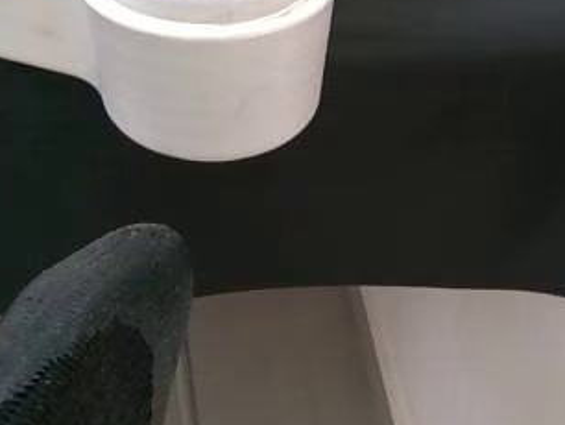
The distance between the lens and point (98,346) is 7.4 cm.
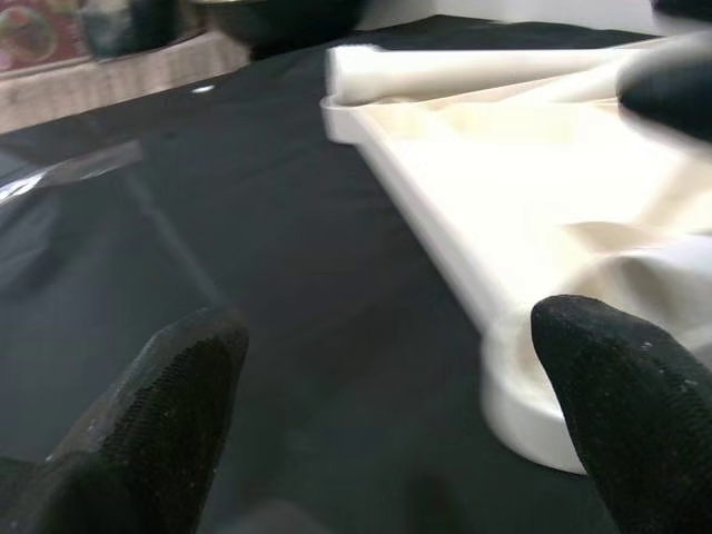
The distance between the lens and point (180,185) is 38.9 cm.
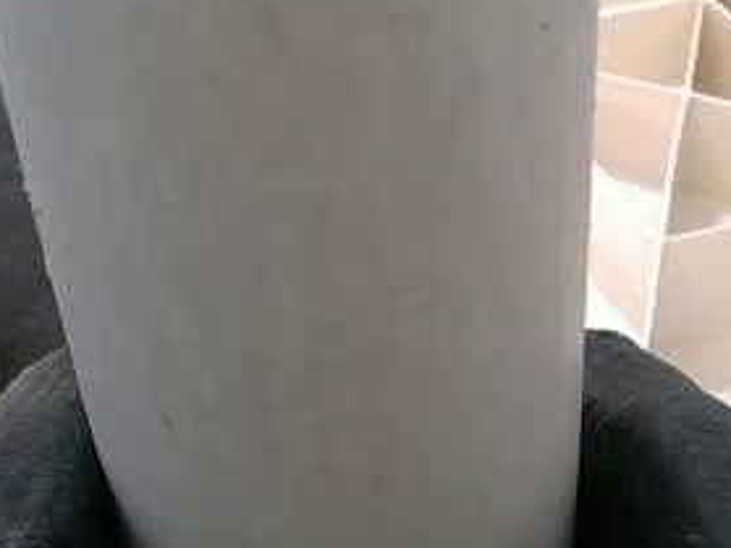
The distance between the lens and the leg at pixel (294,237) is 5.7 cm.
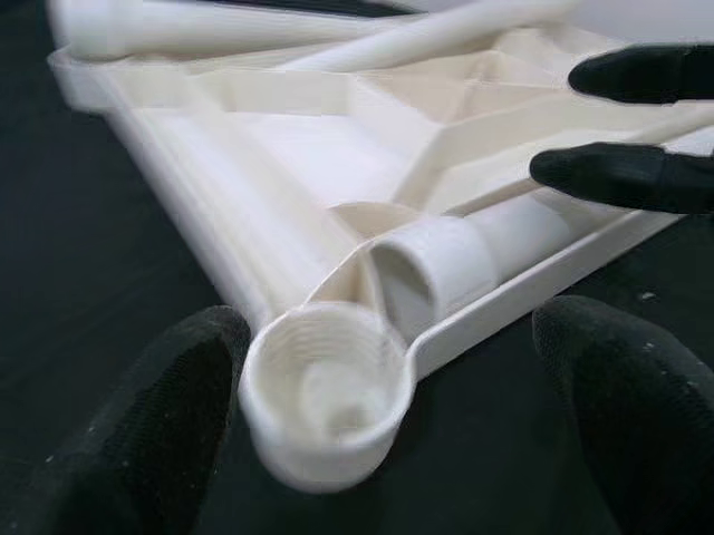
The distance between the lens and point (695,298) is 23.8 cm.
